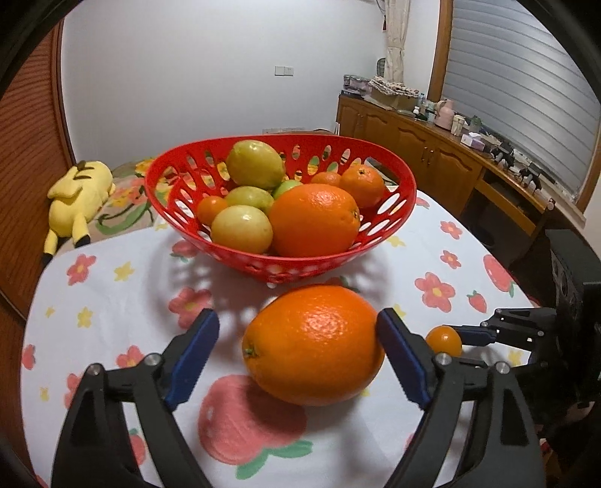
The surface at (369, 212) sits 231 mm from the camera.
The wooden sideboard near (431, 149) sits 1236 mm from the camera.
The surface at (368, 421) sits 134 mm from the camera.
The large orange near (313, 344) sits 103 mm from the camera.
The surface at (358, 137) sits 1886 mm from the camera.
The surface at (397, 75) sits 1489 mm from the camera.
